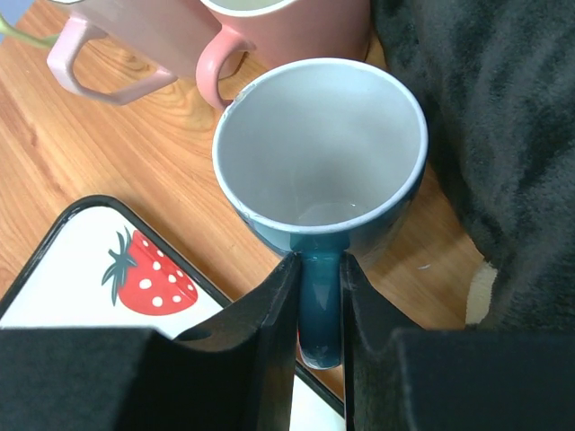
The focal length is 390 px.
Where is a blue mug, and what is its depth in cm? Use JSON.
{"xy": [321, 145], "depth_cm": 19.0}
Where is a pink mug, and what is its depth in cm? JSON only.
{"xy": [292, 27], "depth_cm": 17.8}
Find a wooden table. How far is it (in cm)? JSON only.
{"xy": [75, 135], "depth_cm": 32.0}
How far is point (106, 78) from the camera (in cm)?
32.1
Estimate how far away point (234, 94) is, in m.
0.285
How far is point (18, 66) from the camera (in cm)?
35.2
